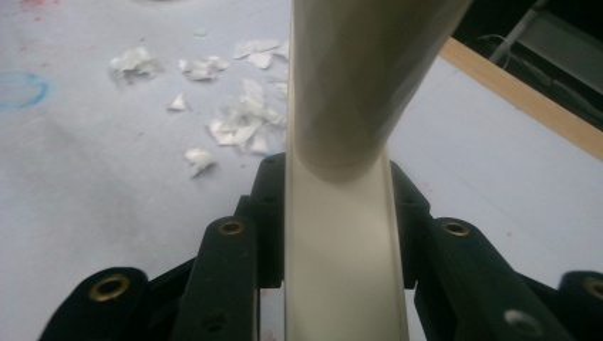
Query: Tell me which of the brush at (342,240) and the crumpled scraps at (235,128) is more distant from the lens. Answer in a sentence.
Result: Between the brush at (342,240) and the crumpled scraps at (235,128), the object deeper in the scene is the crumpled scraps.
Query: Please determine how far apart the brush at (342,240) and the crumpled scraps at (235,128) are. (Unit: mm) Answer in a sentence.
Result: The distance from the brush at (342,240) to the crumpled scraps at (235,128) is 202 mm.
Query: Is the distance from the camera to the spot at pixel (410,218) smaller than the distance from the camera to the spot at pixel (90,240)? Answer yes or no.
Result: yes
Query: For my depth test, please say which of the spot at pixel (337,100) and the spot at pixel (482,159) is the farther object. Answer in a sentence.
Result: As for the spot at pixel (337,100) and the spot at pixel (482,159), the farther away is the spot at pixel (482,159).
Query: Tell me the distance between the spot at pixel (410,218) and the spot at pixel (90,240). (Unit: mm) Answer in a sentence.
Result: Taking depth into account, the spot at pixel (410,218) and the spot at pixel (90,240) are 197 mm apart.
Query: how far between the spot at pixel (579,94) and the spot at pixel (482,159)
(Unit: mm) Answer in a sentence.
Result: The real-world distance between the spot at pixel (579,94) and the spot at pixel (482,159) is approximately 1563 mm.
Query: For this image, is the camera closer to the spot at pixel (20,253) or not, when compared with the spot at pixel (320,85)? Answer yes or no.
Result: no
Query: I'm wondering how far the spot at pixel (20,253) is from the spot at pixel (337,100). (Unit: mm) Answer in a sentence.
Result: A string stretched from the spot at pixel (337,100) to the spot at pixel (20,253) would measure 217 mm.
